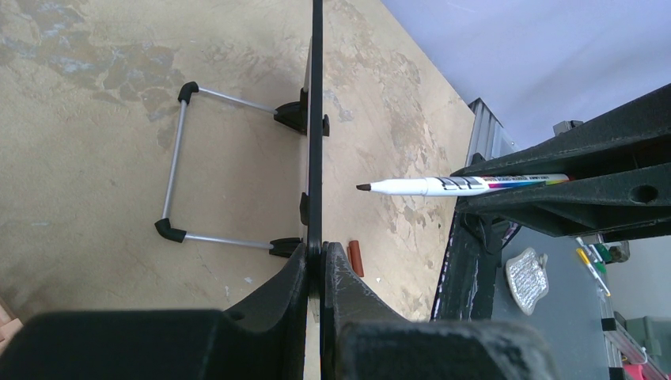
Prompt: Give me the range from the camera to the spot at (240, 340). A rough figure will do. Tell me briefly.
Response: 4 centimetres from the camera.

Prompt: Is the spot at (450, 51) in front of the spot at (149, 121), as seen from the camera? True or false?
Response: False

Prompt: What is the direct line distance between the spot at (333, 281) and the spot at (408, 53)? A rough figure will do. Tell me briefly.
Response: About 67 centimetres, straight-line.

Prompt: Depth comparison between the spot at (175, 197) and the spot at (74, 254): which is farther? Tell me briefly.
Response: It would be the spot at (175, 197).

